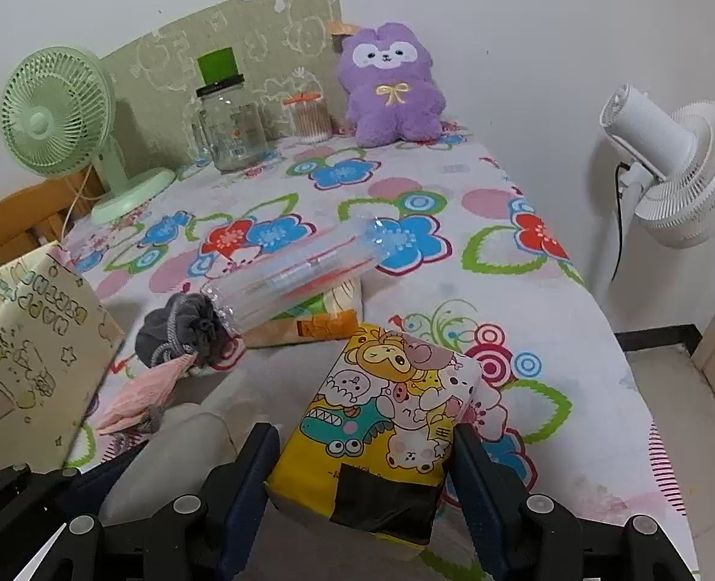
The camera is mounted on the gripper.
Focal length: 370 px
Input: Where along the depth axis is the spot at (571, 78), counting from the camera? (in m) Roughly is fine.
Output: 0.51
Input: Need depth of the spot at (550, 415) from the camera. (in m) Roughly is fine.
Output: 0.15
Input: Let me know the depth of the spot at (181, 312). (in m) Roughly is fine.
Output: 0.20
